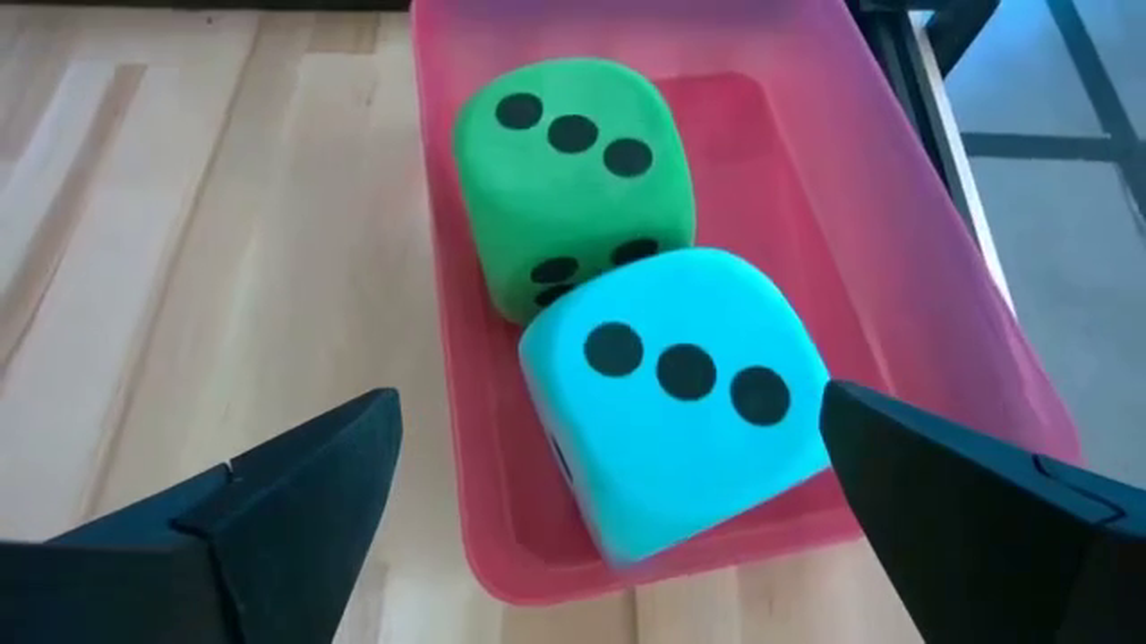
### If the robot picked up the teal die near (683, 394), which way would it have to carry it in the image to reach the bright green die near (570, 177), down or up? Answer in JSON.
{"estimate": "up"}

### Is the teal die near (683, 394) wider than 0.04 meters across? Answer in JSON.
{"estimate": true}

